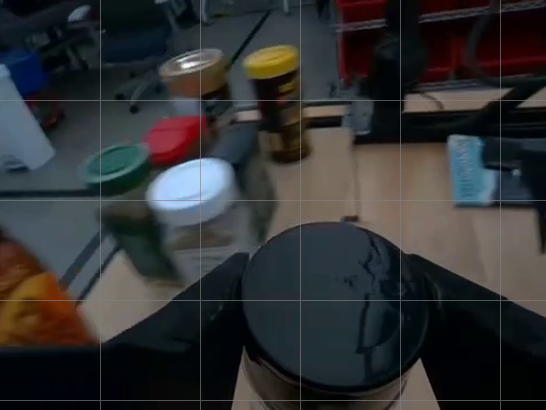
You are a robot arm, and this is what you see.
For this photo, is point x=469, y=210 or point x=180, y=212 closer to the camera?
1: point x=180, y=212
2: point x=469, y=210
1

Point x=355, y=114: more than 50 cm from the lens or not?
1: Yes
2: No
1

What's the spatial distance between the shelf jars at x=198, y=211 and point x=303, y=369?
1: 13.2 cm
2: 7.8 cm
1

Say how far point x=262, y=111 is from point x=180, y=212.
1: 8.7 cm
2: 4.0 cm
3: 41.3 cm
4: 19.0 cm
4

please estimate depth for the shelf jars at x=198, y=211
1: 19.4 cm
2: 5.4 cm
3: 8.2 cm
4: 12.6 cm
1

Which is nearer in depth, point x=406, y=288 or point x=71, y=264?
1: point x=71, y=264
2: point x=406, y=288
2

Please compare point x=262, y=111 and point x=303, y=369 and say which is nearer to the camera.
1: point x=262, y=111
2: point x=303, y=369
2

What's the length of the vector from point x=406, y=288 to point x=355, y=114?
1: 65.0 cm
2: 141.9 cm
1

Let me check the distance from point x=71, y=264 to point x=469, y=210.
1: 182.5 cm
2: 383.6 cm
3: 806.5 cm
1

